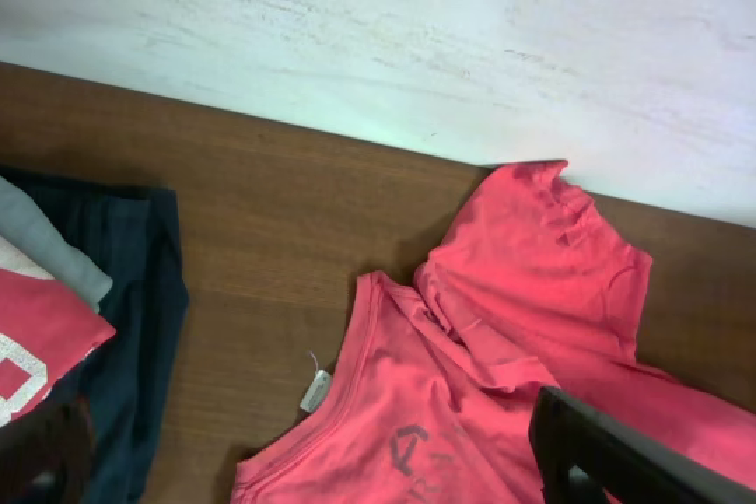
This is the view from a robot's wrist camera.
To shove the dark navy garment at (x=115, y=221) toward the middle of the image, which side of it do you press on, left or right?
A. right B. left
B
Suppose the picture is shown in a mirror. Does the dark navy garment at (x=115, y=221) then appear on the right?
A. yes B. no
A
